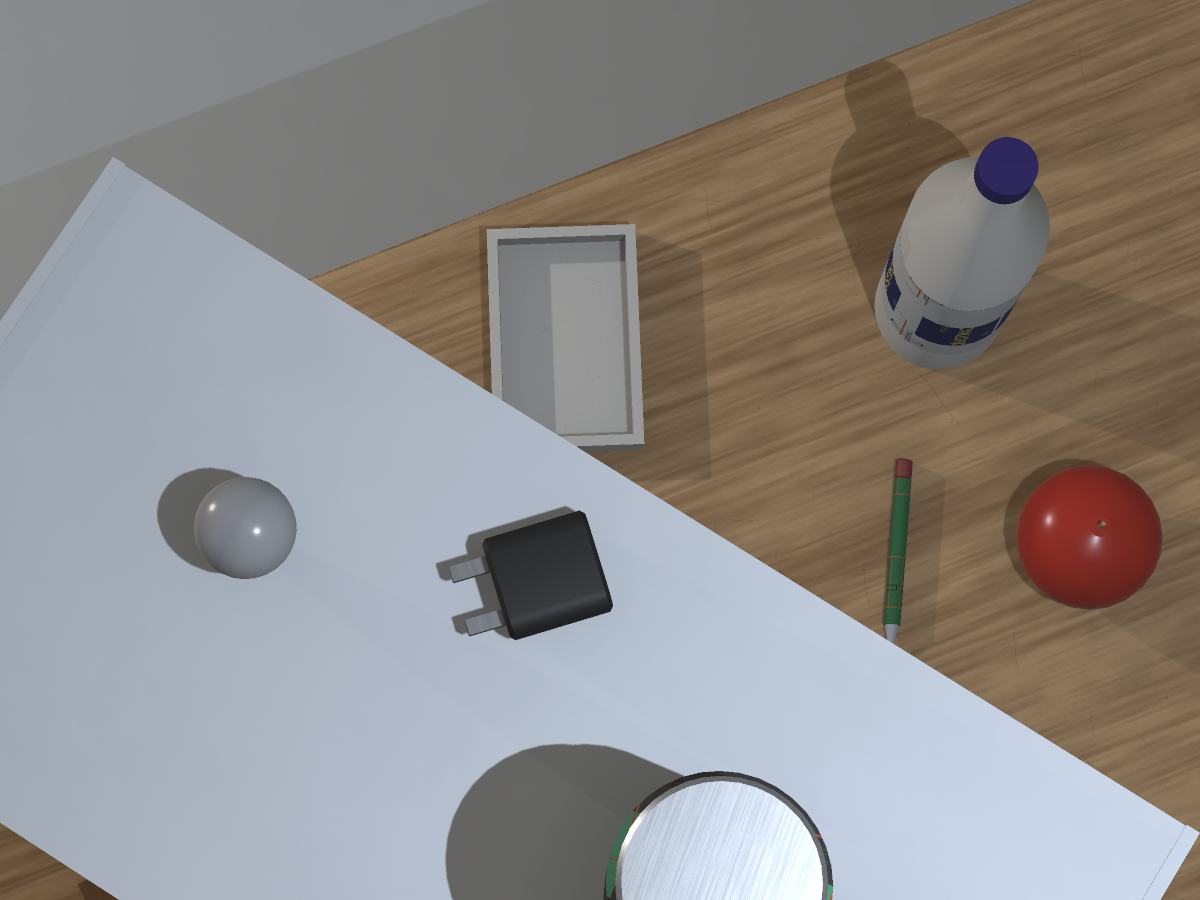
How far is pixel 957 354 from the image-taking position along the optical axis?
1774 mm

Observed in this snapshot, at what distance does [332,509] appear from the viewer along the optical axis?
1.22m

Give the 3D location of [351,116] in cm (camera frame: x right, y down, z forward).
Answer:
(-22.4, -30.1, 276.8)

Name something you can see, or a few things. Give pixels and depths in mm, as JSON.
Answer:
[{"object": "ball", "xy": [245, 528], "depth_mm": 1180}, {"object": "charger", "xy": [540, 577], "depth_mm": 1199}]

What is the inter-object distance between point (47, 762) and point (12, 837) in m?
0.58

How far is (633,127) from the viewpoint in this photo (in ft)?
9.08

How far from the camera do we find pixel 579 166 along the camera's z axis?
9.057 feet

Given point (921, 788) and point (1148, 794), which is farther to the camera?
point (1148, 794)

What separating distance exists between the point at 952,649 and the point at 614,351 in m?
0.26

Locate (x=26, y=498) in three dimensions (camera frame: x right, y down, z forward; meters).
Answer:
(-0.228, 0.019, 1.222)

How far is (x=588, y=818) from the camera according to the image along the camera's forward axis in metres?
1.20

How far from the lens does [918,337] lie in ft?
5.75

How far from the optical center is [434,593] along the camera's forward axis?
47.86 inches

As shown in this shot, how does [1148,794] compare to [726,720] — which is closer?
[726,720]

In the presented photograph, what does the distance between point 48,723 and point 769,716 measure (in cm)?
28.3

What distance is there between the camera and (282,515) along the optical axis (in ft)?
3.90

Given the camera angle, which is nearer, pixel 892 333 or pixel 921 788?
pixel 921 788

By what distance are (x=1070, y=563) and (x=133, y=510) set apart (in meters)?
0.67
